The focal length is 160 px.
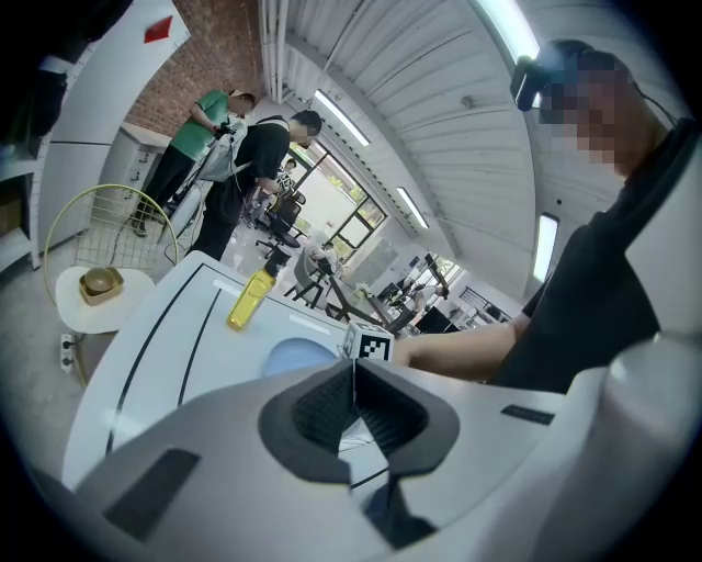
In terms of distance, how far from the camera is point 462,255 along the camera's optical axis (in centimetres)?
371.0

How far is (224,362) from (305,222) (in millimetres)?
4138

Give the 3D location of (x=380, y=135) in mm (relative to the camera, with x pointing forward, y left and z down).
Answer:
(2040, -426, -2182)

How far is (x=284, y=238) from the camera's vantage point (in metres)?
2.687

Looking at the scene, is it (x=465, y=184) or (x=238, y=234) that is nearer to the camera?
(x=465, y=184)

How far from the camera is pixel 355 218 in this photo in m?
4.142

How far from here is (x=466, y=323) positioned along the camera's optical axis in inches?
114.12

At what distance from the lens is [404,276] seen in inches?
183.04

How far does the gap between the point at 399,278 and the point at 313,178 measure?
351.4 centimetres

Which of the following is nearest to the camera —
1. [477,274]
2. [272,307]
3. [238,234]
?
[272,307]

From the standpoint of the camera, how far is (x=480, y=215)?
2.211 meters

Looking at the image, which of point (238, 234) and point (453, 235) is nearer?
point (238, 234)

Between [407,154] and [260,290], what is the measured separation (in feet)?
9.907

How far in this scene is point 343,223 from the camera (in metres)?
4.096

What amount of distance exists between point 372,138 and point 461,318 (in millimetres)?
3878

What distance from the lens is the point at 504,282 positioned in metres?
2.902

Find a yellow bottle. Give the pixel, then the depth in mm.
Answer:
(251, 299), 297 mm

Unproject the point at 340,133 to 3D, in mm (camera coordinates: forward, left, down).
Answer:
(2971, 252, -3226)
